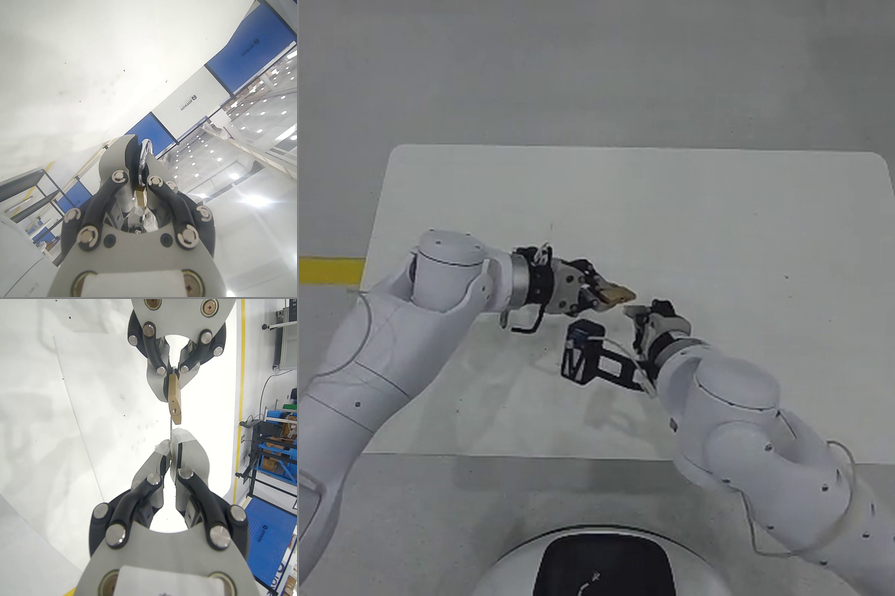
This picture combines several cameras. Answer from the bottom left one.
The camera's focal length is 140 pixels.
> Can you tell how far the spot at (258, 569) is from the camera?
203.3 cm
> What's the distance to the spot at (289, 420) from the camera position?
218.0 cm
> From the camera's point of view, which is nearer: the spot at (50, 332) or the spot at (64, 515)?
the spot at (50, 332)
> depth from camera for the spot at (84, 321)
17.9 cm
> How far away does the spot at (95, 381) sit from the point where this was shot?
21.1 cm
